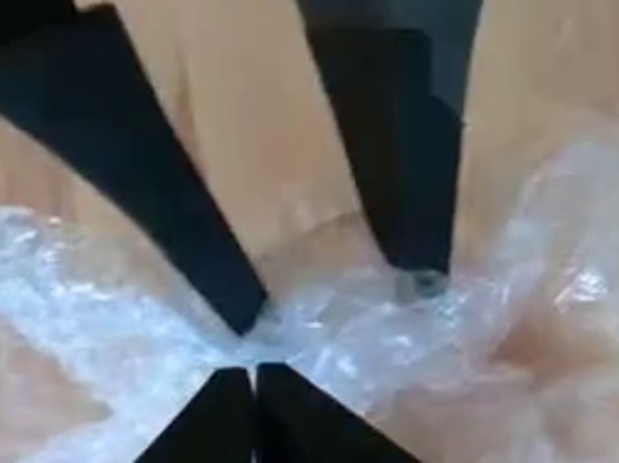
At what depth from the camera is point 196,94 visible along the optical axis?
0.26 metres

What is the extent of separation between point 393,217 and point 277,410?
0.207 feet

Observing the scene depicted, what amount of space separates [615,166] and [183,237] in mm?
171

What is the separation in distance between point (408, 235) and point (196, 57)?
14.0cm

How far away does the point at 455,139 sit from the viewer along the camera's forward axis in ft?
0.45

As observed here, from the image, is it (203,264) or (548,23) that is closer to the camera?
(203,264)

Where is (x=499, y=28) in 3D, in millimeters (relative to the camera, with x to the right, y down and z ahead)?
(57, -63, 261)

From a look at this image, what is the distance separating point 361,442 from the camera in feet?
0.26

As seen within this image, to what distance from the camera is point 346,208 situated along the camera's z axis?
256mm

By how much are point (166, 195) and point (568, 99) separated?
0.17 metres

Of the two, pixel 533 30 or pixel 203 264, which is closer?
pixel 203 264

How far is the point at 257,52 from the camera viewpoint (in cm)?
26.0

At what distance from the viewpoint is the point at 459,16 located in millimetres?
126

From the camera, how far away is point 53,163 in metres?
0.26

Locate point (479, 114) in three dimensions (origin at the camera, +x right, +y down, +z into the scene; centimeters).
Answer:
(5.1, -3.6, 25.9)

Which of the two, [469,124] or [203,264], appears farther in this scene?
[469,124]

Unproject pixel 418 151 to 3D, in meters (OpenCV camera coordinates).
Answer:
(0.017, -0.013, 0.136)

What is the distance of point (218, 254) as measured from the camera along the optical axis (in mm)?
126

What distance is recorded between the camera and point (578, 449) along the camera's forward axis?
0.758 ft

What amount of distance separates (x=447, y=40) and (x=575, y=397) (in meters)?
0.14
